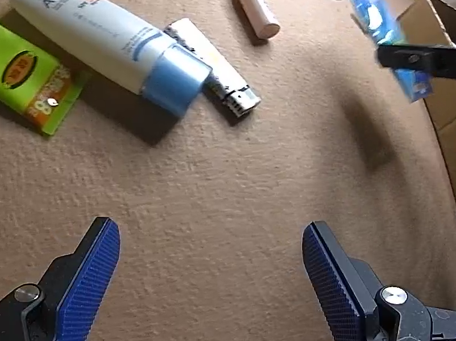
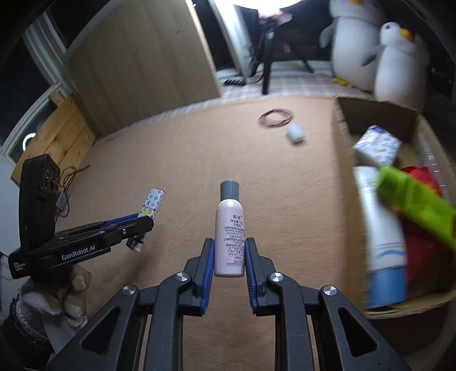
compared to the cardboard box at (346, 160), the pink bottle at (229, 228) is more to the left in this shot.
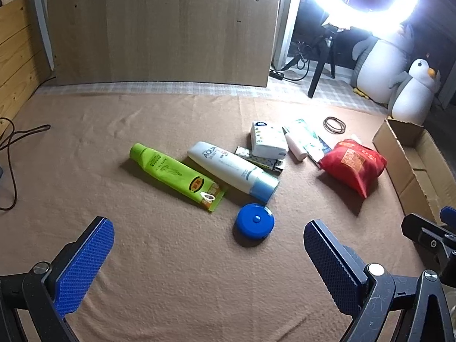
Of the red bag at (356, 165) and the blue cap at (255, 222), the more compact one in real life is the blue cap.
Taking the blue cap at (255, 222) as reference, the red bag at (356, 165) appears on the right side in the photo.
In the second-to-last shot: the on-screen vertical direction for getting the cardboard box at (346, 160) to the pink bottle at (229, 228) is down
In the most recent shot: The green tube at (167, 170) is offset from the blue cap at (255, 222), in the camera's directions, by 11.9 centimeters left, 6.4 centimeters up and 4.9 centimeters forward.
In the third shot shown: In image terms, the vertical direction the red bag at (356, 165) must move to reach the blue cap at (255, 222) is down.
